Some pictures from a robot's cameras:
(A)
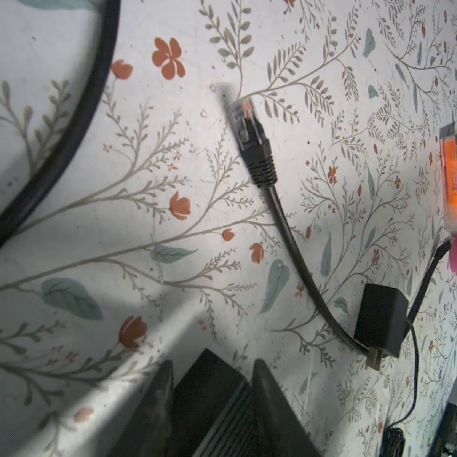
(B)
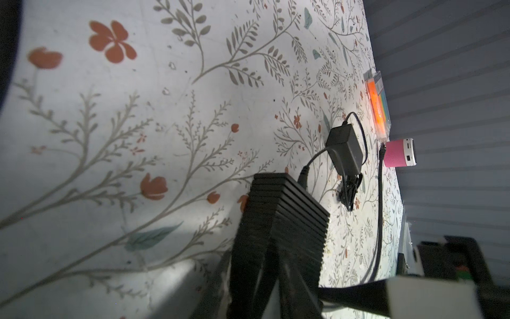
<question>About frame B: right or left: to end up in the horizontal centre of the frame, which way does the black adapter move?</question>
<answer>Left.</answer>
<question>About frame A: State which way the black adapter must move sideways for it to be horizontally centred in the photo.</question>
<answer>Left.</answer>
